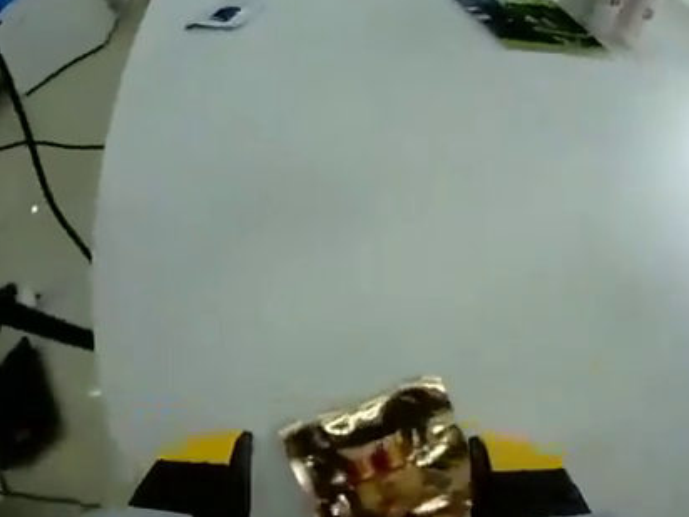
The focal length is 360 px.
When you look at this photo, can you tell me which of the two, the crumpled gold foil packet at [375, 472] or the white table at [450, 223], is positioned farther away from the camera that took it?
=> the white table
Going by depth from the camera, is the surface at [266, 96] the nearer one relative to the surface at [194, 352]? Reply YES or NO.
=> NO
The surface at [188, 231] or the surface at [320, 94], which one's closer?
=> the surface at [188, 231]
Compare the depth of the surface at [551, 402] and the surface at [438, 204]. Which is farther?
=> the surface at [438, 204]
